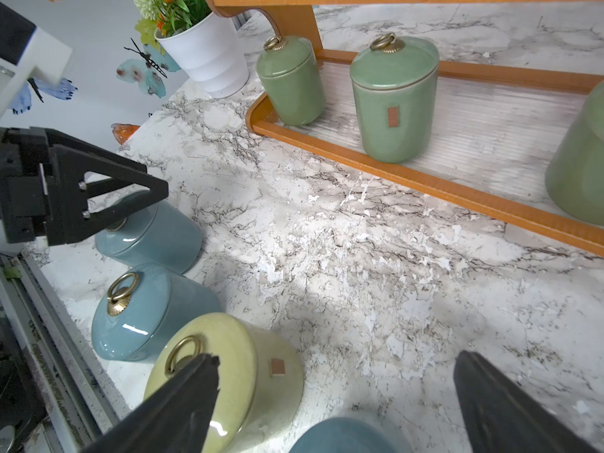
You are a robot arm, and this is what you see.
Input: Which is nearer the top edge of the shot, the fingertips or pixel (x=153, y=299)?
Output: Pixel (x=153, y=299) is nearer the top of the shot than the fingertips.
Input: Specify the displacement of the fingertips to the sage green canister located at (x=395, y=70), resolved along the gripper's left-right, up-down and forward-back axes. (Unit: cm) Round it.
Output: 5 cm to the right, 10 cm up and 18 cm forward to get there.
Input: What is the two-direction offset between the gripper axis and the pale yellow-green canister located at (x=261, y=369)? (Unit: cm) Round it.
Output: Aligning the claw with the pale yellow-green canister located at (x=261, y=369) in the end effector's frame takes 4 cm to the left and 6 cm down.
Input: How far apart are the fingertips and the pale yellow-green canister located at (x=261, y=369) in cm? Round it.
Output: approx 8 cm
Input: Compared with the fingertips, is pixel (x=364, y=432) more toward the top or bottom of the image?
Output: Pixel (x=364, y=432) is nearer the bottom of the image than the fingertips.
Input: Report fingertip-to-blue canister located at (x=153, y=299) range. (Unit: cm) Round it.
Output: Something like 18 cm.
